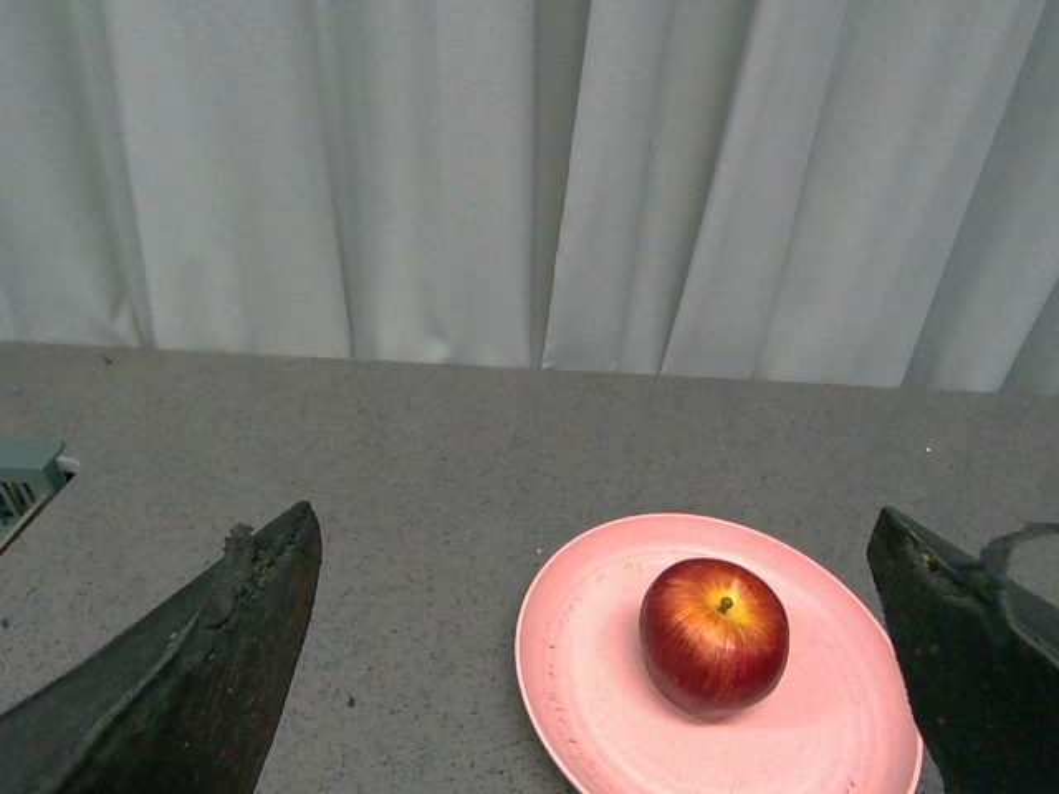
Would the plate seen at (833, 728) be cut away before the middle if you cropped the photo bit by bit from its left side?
no
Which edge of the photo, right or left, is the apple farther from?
left
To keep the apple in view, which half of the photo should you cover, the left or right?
left
